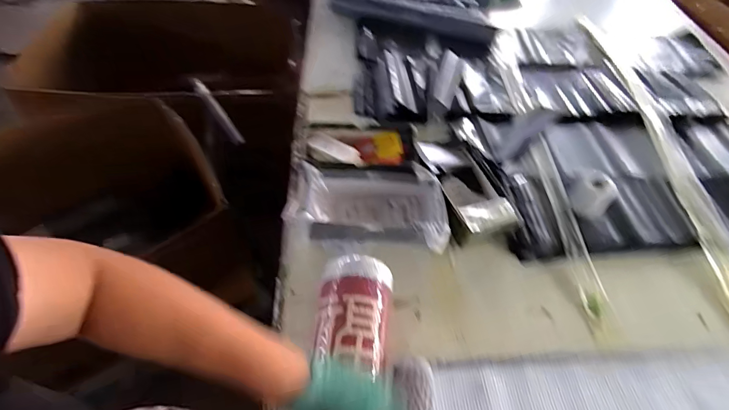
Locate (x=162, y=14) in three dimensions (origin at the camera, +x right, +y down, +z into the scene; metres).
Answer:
(-0.765, -0.721, 1.536)

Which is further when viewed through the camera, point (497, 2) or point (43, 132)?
point (497, 2)

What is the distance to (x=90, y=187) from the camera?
1.11 metres

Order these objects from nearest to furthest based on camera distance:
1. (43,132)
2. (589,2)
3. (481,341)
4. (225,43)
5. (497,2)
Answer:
(481,341)
(43,132)
(497,2)
(225,43)
(589,2)

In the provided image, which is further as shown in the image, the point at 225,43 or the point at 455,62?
the point at 225,43

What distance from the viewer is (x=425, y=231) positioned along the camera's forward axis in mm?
629

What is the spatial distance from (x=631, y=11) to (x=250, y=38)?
75.24 inches

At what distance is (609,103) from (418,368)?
2.496ft

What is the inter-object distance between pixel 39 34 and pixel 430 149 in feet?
5.93

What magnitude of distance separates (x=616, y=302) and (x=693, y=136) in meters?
0.48

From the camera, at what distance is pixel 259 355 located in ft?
1.27

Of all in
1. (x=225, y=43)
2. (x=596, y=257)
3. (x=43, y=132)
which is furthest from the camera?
(x=225, y=43)

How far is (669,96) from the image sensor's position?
0.92 meters

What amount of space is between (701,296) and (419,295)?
44.2cm

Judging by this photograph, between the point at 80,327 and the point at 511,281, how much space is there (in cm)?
58.2

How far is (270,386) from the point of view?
38.3cm

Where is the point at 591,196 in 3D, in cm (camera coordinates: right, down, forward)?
(39.2, -1.5, 70.0)

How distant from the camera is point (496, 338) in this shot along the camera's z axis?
0.61 m

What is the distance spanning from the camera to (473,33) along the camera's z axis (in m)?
1.08

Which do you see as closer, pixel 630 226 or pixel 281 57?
pixel 630 226

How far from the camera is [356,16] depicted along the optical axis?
1111 millimetres

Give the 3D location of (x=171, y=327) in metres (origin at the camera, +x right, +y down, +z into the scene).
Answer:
(-0.176, 0.112, 0.369)

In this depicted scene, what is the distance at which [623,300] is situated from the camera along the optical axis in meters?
0.64
